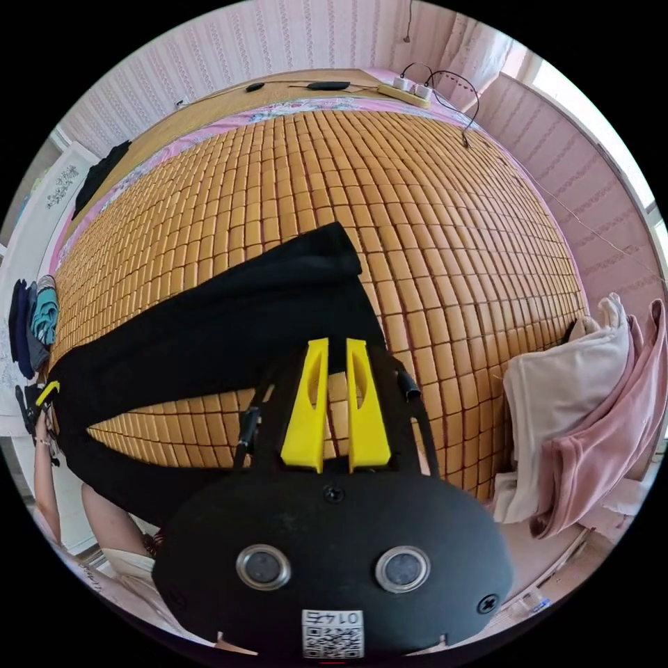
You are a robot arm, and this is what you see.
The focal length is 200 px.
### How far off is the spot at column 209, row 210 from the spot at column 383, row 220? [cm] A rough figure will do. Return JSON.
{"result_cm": 25}

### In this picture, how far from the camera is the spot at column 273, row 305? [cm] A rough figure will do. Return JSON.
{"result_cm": 20}

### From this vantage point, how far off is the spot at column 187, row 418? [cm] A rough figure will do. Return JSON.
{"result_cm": 18}

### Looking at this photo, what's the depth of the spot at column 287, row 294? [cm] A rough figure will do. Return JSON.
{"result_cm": 20}

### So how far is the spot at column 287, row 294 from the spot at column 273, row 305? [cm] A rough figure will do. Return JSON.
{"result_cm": 2}

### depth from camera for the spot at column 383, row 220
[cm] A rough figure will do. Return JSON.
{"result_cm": 21}

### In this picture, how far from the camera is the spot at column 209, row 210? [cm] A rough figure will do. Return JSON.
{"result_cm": 22}

